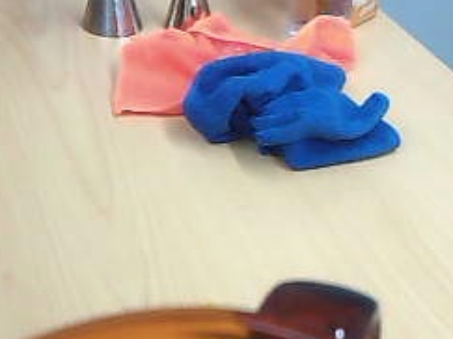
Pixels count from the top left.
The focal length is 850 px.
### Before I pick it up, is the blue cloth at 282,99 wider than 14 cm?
nope

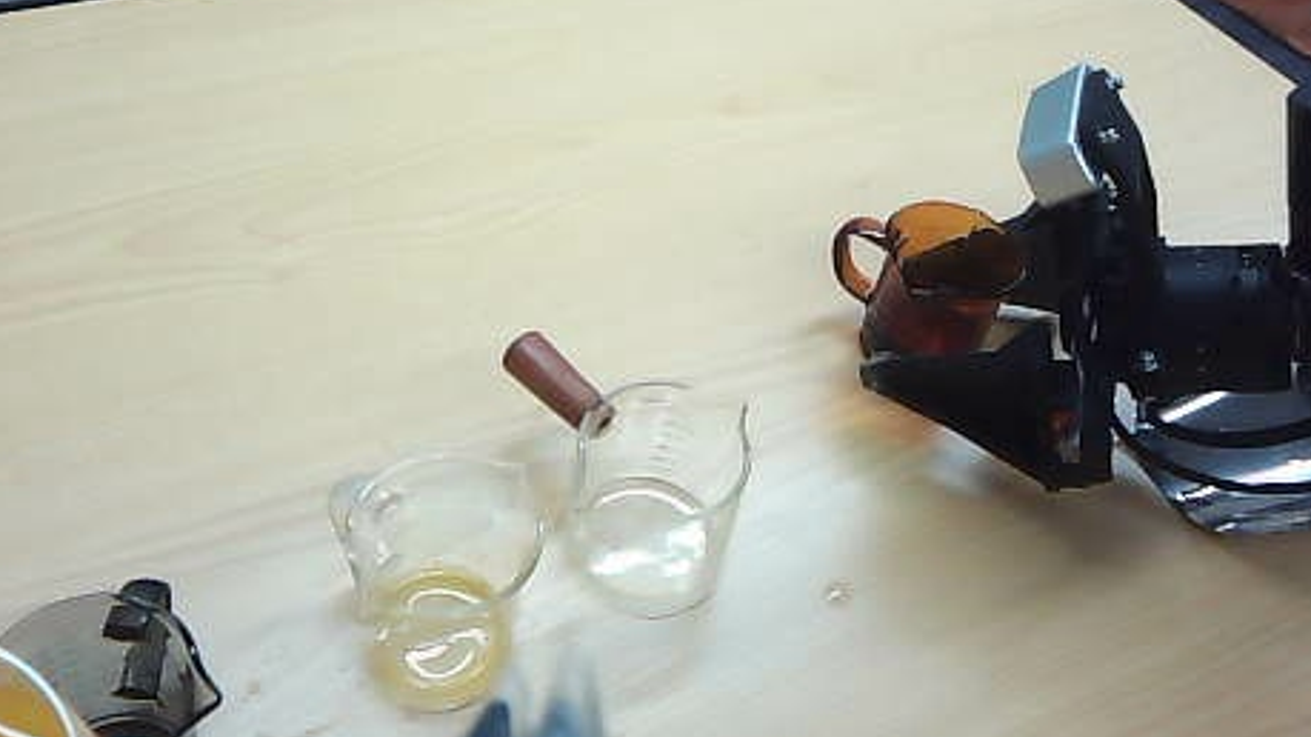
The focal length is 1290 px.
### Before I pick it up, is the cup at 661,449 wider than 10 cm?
nope

